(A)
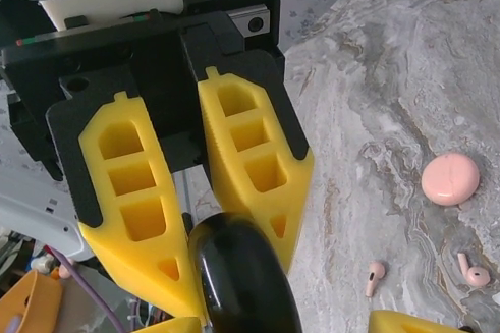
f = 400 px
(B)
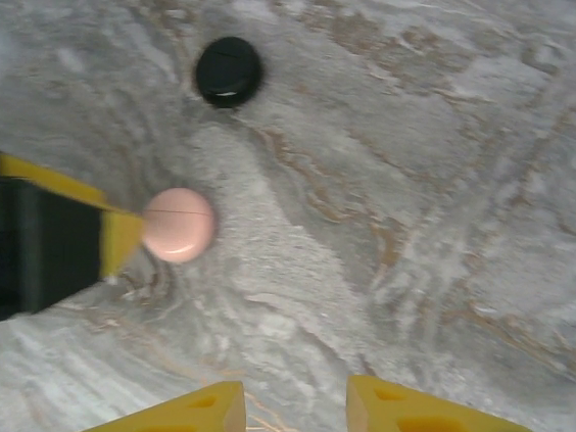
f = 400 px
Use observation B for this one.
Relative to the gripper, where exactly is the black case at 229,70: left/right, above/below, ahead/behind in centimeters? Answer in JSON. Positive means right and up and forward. {"right_cm": -4.1, "up_cm": 6.4, "forward_cm": 22.3}
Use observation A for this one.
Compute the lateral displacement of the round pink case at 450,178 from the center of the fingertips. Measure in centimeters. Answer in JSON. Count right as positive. {"right_cm": 14.8}
